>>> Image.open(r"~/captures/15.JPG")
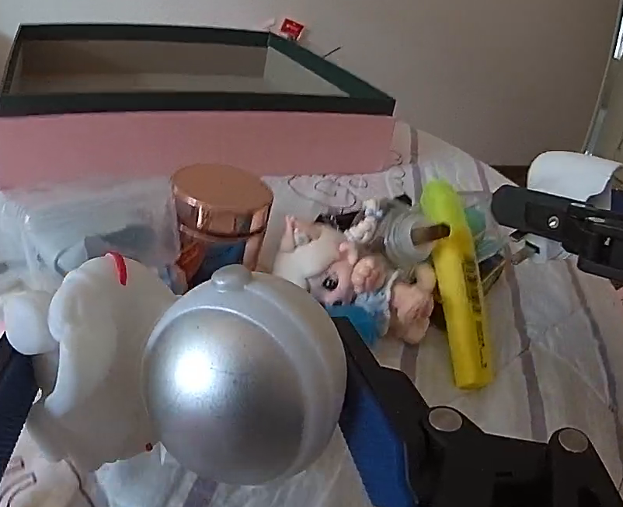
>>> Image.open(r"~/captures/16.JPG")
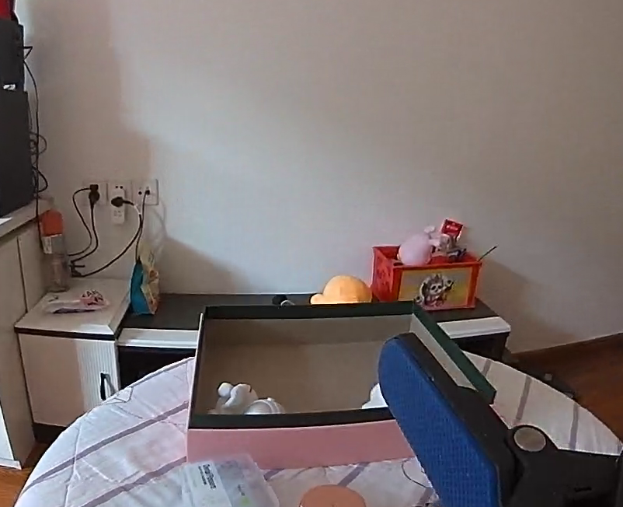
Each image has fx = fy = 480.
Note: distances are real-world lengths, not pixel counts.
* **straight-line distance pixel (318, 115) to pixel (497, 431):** 152 centimetres
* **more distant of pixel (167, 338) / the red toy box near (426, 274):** The red toy box near (426, 274)
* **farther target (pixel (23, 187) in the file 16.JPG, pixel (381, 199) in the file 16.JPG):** Pixel (381, 199) in the file 16.JPG
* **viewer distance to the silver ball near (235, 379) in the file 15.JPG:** 8 centimetres
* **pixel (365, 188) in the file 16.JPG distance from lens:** 161 centimetres
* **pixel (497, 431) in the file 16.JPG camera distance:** 8 centimetres
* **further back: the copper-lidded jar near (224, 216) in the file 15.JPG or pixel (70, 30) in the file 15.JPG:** Pixel (70, 30) in the file 15.JPG
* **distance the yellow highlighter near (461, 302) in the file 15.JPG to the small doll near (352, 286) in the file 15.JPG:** 5 centimetres
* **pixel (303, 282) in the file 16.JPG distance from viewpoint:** 165 centimetres
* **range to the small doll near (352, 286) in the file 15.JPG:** 21 centimetres
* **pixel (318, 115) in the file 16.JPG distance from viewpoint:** 152 centimetres
